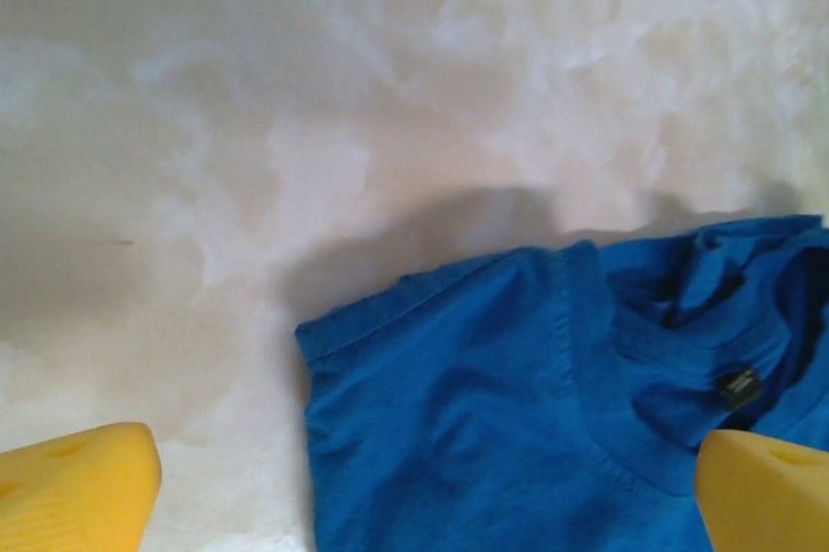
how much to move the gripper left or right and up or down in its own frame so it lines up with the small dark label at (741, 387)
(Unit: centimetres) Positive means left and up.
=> (-11.0, -5.1)
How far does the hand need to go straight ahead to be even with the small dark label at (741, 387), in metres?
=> 0.080
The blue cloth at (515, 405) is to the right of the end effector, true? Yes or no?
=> yes
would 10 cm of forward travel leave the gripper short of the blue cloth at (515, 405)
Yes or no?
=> no
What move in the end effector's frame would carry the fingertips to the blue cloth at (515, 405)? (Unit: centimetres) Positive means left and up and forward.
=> (-2.6, -3.6, 5.4)
